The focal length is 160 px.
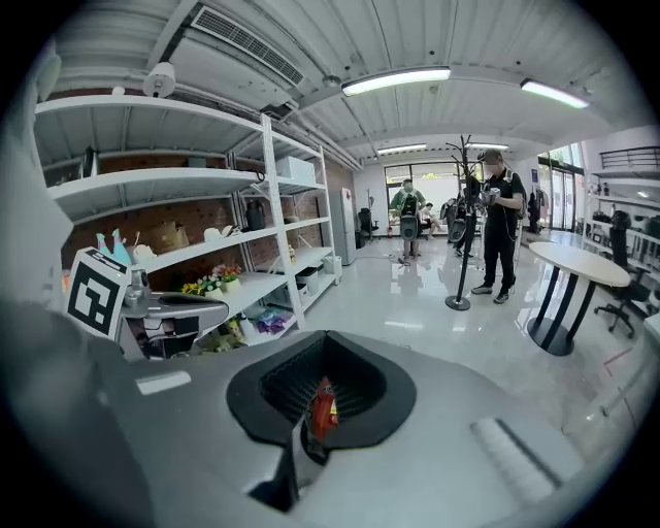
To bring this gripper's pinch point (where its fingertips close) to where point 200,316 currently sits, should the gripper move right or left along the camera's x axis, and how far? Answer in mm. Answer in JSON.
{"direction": "left", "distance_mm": 136}

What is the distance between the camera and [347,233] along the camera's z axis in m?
2.882

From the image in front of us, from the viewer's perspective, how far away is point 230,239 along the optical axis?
2.727 ft

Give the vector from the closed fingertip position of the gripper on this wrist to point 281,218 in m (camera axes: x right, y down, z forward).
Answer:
(-0.371, -0.398, 1.109)

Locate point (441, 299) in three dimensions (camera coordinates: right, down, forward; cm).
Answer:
(131.9, 45.1, 153.9)

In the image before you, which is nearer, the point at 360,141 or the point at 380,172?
the point at 360,141

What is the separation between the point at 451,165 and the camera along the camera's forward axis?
3.664m

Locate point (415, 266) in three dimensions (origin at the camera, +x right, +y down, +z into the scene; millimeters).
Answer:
(1575, 109, 2592)

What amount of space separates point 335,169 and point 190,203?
12.363 ft

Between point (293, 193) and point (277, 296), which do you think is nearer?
point (277, 296)

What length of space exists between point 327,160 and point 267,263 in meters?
3.112

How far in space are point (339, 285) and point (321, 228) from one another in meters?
1.313

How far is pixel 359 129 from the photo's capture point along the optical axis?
2.772 metres

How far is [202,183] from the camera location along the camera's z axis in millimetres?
745

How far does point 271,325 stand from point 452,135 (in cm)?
477.8

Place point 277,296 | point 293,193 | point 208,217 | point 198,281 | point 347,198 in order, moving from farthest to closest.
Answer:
point 347,198 > point 293,193 > point 277,296 > point 208,217 > point 198,281

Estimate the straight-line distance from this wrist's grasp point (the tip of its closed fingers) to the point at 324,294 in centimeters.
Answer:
203.2

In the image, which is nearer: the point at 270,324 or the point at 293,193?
the point at 270,324

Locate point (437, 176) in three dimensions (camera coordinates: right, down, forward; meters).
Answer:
(3.479, -2.646, 3.978)

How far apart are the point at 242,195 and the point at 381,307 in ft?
6.266

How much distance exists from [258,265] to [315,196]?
1.865 metres

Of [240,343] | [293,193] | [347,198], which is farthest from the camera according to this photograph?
[347,198]

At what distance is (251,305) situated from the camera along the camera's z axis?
1617 millimetres

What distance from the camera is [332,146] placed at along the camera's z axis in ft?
9.689

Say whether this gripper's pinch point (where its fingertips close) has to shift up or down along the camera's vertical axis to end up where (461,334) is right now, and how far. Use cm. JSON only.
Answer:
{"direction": "down", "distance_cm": 57.5}

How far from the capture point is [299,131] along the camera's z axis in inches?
78.70

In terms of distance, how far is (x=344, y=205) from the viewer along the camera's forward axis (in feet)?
9.082
